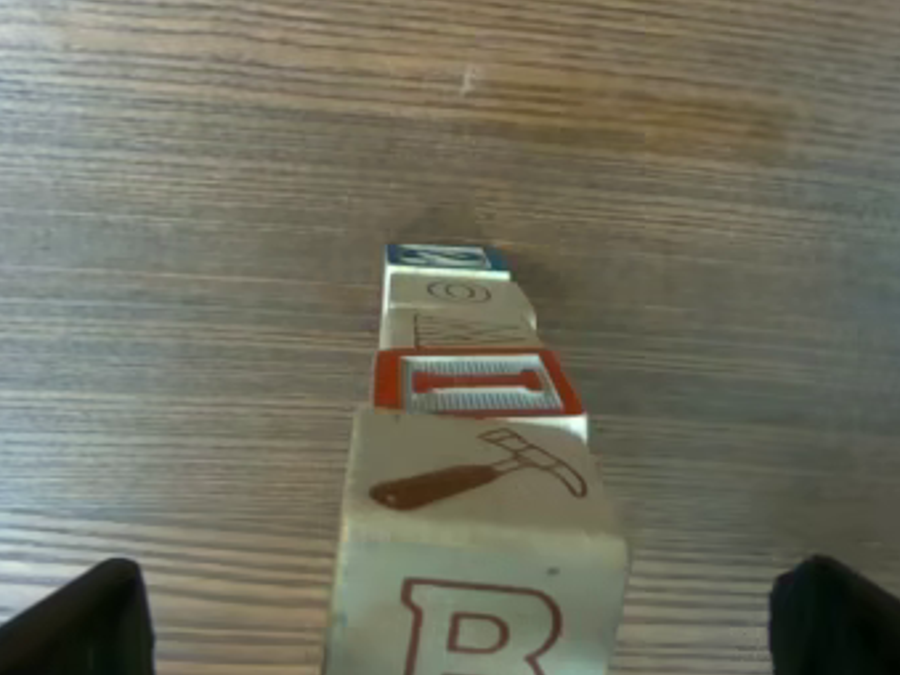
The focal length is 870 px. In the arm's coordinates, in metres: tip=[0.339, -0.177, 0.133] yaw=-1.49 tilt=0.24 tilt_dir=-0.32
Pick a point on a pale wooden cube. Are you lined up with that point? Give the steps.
Pale wooden cube: at (484, 548)
Spot straight below the gripper: (468, 604)
Offset right in the picture: about 0.001 m
Offset up in the picture: about 0.009 m
Picture right, in the arm's axes = (cos(yaw), sin(yaw)) = (cos(-1.49), sin(-1.49)) = (0.081, -0.997)
Picture up, in the arm's axes = (-sin(yaw), cos(yaw)) = (0.997, 0.081)
Move = offset right * picture right + offset up * picture up = 0.001 * (0.081, -0.997) + 0.009 * (0.997, 0.081) = (0.009, 0.000) m
Goal = tip + move = (0.339, -0.177) + (0.009, 0.000) = (0.348, -0.177) m
Length of the move = sqrt(0.009^2 + 0.000^2) = 0.009 m
Lined up (within 0.02 m)? 0.009 < 0.02, so yes
